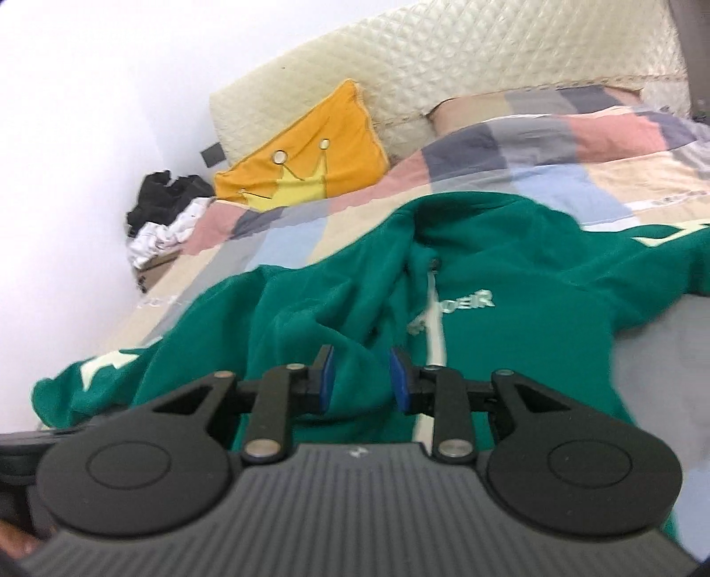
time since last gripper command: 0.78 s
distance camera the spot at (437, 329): 0.302 m.
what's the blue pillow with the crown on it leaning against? the pillow with the crown is actually yellow-orange, and it's leaning against the quilted headboard.
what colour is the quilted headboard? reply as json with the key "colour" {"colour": "cream"}
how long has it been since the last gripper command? 0.78 seconds
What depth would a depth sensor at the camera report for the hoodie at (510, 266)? 0.311 m.
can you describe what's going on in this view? a black gripper is facing a bed where a green zip-up top is spread out over a patchwork-patterned cover. behind it there's a bright pillow with a crown on it and a pale quilted headboard. some black and white cloth is piled off to the left by a white wall.
